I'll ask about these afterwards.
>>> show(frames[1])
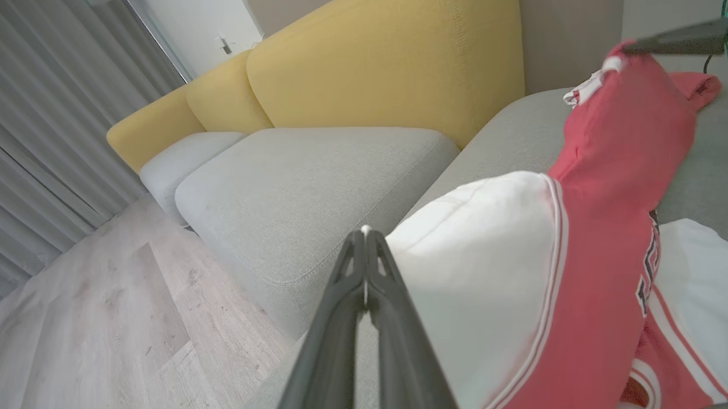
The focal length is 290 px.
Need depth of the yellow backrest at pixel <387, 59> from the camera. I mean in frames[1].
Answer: 73.8cm
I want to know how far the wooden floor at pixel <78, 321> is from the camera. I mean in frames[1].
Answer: 137.3cm
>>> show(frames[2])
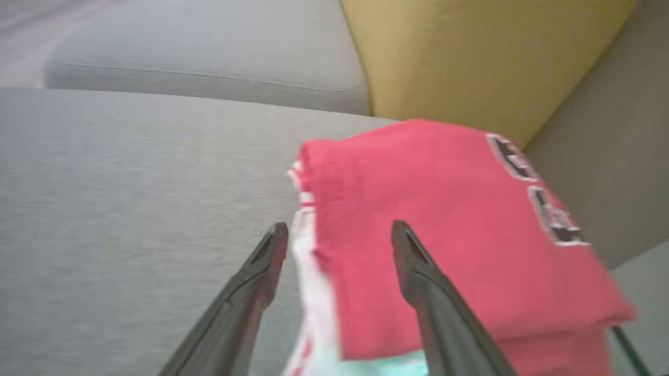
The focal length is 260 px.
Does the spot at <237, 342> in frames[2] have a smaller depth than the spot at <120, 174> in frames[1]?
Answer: yes
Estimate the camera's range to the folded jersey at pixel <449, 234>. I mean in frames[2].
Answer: 14.3cm
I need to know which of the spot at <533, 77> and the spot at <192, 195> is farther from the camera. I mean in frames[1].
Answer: the spot at <192, 195>
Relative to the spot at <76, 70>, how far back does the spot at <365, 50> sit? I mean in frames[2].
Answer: 18.4cm
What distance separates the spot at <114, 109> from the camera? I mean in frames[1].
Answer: 257.1cm
